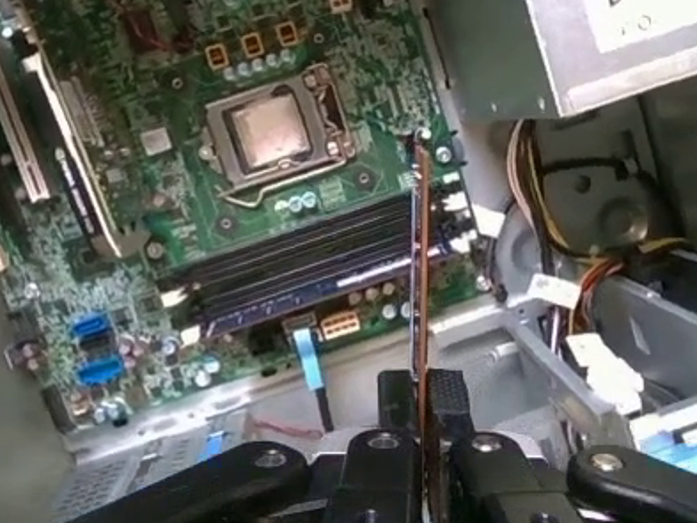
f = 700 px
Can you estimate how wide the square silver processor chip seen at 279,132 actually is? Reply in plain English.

In reality, the square silver processor chip seen at 279,132 is 0.049 m wide.

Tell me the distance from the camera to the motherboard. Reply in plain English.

The motherboard appears at a camera distance of 0.356 m.

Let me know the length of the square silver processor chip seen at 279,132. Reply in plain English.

At full length, the square silver processor chip seen at 279,132 measures close to 0.070 m.

